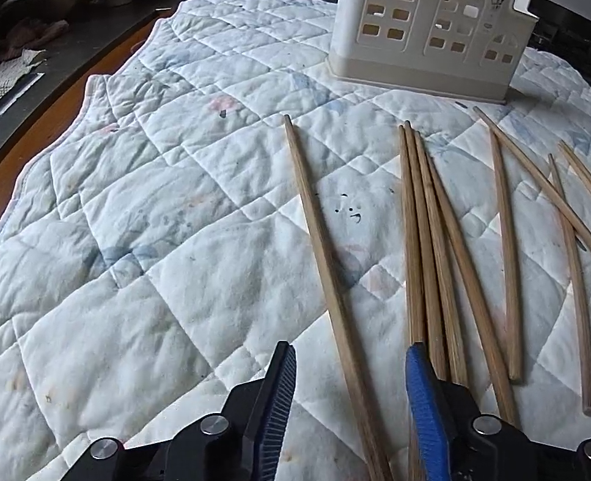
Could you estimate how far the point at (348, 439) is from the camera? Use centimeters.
12.8 centimeters
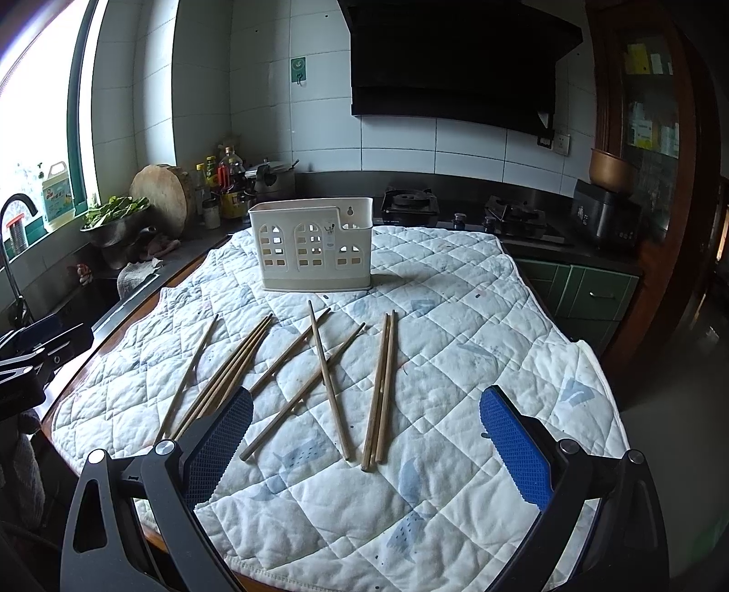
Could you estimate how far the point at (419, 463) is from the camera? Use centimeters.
21.8 centimeters
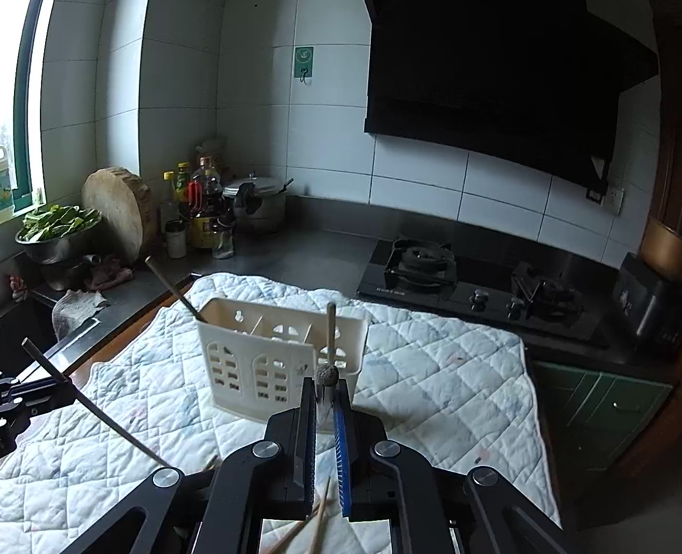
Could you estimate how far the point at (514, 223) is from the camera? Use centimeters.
106.5 centimeters
